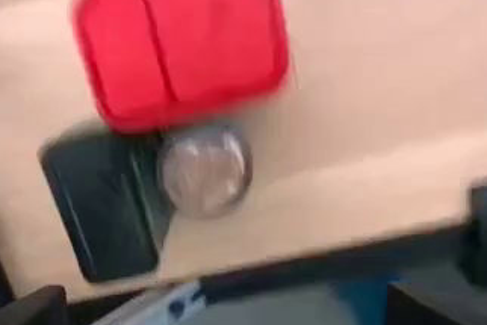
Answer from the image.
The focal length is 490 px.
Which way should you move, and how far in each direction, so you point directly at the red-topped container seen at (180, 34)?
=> Left: 0.3 inches and up: 2.3 inches
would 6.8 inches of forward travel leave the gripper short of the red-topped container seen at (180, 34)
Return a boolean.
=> False
